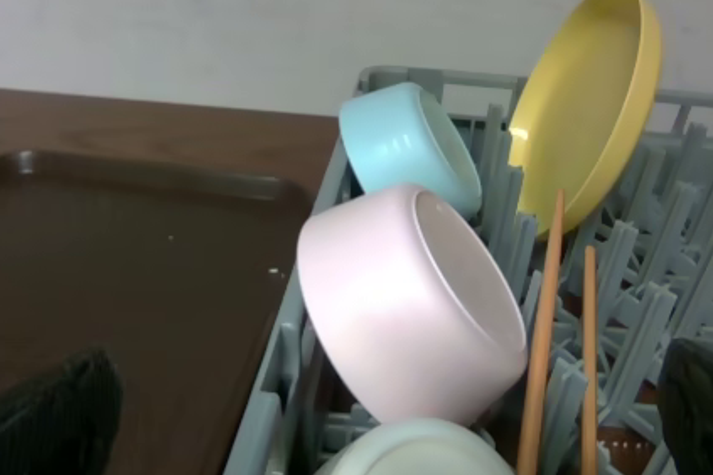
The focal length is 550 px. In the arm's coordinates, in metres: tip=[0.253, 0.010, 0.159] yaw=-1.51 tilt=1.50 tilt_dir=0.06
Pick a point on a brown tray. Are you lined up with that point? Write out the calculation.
Brown tray: at (58, 255)
Where the gripper would land if lowered vertically: below the image
Offset right in the image ≈ -0.219 m
Offset up in the image ≈ 0.242 m
Image right, in the arm's axes = (cos(yaw), sin(yaw)) = (cos(-1.51), sin(-1.51)) = (0.061, -0.998)
Image up, in the arm's axes = (-sin(yaw), cos(yaw)) = (0.998, 0.061)
Move = offset right · image right + offset up · image up = -0.219 · (0.061, -0.998) + 0.242 · (0.998, 0.061) = (0.228, 0.233) m
New position = tip + move = (0.253, 0.010) + (0.228, 0.233) = (0.481, 0.243) m
Length of the move = √(0.228² + 0.233²) = 0.326 m
Lined up (within 0.02 m)? 0.326 ≥ 0.02, so no
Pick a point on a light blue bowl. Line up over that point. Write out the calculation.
Light blue bowl: at (400, 133)
Where the gripper would land if lowered vertically: below the image
Offset right in the image ≈ 0.013 m
Offset up in the image ≈ 0.233 m
Image right, in the arm's axes = (cos(yaw), sin(yaw)) = (cos(-1.51), sin(-1.51)) = (0.061, -0.998)
Image up, in the arm's axes = (-sin(yaw), cos(yaw)) = (0.998, 0.061)
Move = offset right · image right + offset up · image up = 0.013 · (0.061, -0.998) + 0.233 · (0.998, 0.061) = (0.233, 0.001) m
New position = tip + move = (0.253, 0.010) + (0.233, 0.001) = (0.486, 0.011) m
Length of the move = √(0.233² + 0.001²) = 0.233 m
Already lined up (within 0.02 m)? 0.233 ≥ 0.02, so no
